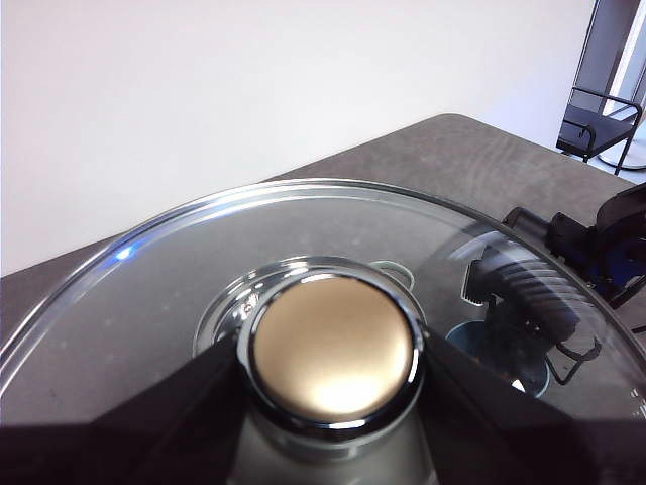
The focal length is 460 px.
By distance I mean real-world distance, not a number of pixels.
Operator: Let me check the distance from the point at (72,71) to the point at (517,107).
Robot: About 132.9 cm.
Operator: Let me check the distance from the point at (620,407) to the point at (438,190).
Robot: About 82.5 cm.
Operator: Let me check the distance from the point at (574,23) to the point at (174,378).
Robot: About 177.5 cm.
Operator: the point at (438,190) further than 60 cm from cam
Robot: yes
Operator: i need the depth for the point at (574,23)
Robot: Around 148.6 cm.
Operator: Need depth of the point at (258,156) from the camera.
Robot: I'd estimate 97.9 cm.
